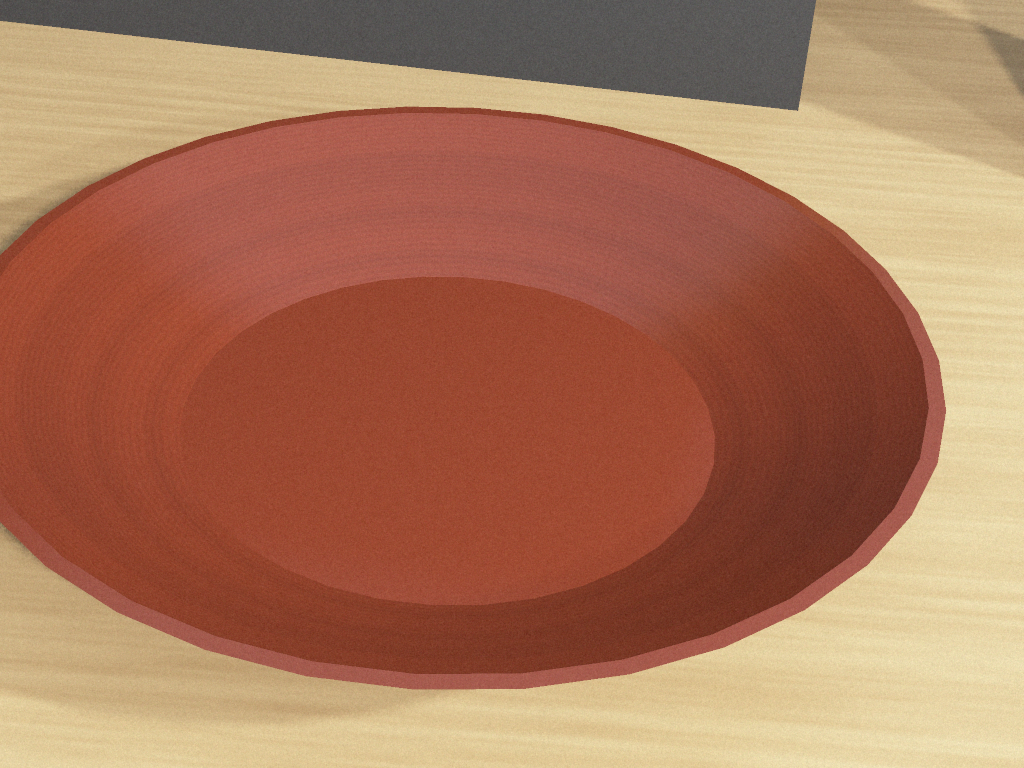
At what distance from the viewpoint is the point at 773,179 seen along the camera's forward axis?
41.3 cm

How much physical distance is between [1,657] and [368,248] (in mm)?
127

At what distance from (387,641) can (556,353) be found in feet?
0.318

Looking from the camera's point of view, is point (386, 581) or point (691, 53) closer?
point (386, 581)

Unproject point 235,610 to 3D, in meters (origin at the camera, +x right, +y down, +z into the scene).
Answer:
(-0.042, 0.035, 0.263)

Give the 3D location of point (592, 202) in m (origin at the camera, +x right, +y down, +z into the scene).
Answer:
(0.017, -0.039, 0.370)

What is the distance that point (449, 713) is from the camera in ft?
0.884

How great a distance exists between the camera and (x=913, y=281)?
379 mm

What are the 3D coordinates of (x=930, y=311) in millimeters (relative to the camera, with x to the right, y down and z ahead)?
(90, -16, 369)

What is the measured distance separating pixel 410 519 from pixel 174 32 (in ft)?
0.684

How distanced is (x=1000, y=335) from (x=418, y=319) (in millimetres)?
123

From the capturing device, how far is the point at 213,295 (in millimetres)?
347

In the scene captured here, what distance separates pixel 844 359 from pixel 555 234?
7.5cm

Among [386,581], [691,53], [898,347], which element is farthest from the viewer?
[691,53]

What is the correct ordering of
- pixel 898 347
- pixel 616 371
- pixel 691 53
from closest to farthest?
pixel 898 347 → pixel 616 371 → pixel 691 53

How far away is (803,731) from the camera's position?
10.63 inches

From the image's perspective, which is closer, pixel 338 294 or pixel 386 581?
pixel 386 581

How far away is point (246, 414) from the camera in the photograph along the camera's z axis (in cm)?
32.2

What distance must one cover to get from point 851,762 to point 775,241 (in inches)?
4.83

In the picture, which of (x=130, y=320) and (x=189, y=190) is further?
(x=189, y=190)

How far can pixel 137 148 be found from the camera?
410mm

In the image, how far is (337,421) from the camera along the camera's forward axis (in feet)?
1.055

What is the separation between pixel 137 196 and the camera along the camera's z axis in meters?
0.350
